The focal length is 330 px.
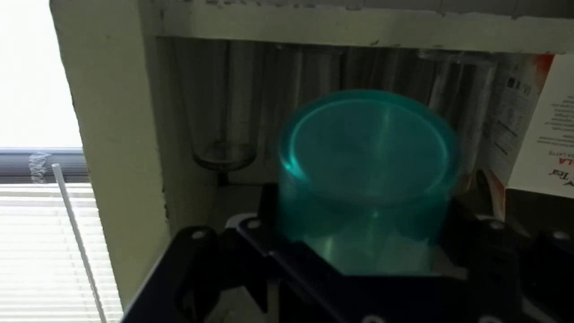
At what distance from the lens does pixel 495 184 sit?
0.323 m

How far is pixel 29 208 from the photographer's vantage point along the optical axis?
0.620 metres

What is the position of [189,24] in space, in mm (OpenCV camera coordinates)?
(-59, -81, 193)

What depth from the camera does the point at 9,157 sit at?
0.571m

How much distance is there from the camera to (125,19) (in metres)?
0.170

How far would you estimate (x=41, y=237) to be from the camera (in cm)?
65.2

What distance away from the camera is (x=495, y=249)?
0.320 feet

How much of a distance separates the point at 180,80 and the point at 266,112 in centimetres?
11.0

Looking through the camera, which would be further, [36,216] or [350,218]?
[36,216]

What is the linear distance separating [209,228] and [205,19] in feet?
0.436

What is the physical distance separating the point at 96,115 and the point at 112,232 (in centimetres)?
8.4

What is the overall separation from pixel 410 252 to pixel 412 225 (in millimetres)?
15

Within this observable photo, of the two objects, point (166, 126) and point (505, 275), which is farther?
point (166, 126)

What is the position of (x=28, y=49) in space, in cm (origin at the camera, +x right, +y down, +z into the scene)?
(-39.7, -17.3, 50.1)

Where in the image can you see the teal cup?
(369, 148)

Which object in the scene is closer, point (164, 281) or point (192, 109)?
point (164, 281)

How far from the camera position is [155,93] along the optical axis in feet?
0.648

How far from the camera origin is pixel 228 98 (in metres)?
0.335

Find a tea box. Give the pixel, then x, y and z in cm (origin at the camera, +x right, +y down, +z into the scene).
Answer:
[547, 130], at (21.6, -2.7, 27.6)
